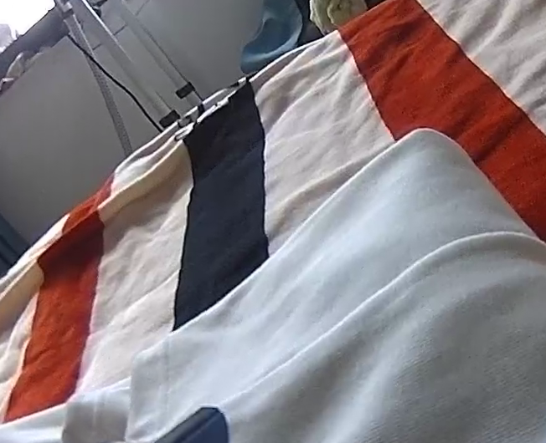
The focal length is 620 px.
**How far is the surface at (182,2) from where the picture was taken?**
The surface at (182,2) sits about 173.9 centimeters away.

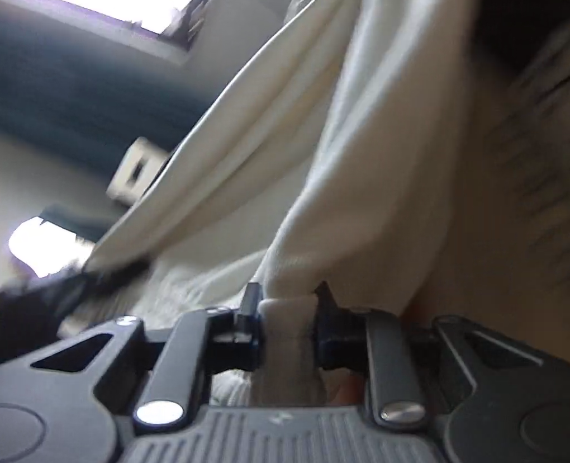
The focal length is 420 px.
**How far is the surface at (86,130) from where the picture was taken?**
The surface at (86,130) sits about 192.6 centimeters away.

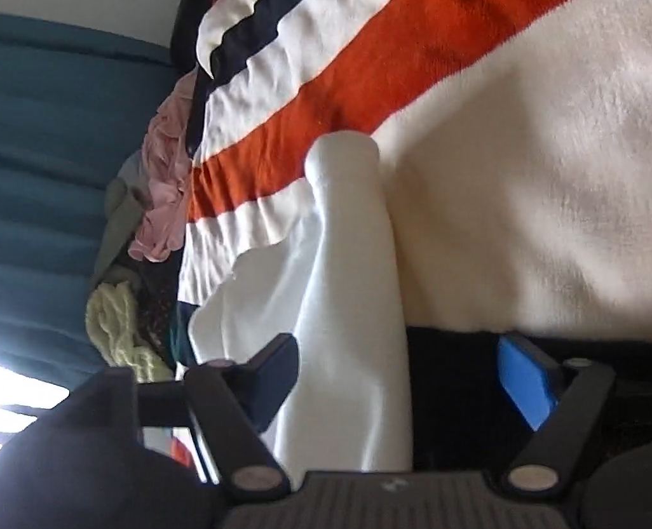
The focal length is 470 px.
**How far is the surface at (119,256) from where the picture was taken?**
The surface at (119,256) sits about 151.4 centimeters away.

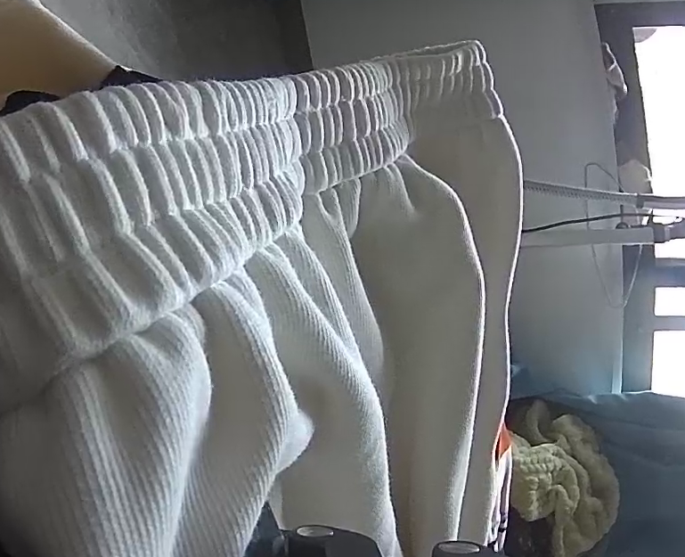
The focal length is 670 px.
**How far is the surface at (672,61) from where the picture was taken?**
The surface at (672,61) sits about 169.5 centimeters away.

